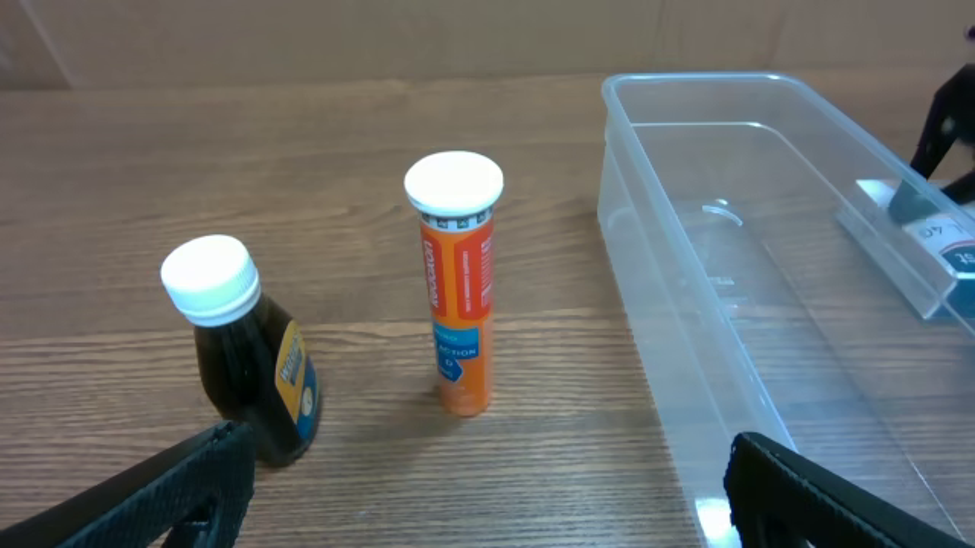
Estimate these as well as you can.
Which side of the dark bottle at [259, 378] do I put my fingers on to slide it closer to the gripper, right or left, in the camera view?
left
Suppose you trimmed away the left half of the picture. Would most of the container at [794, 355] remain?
yes
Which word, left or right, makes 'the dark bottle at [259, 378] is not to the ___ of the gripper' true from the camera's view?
right
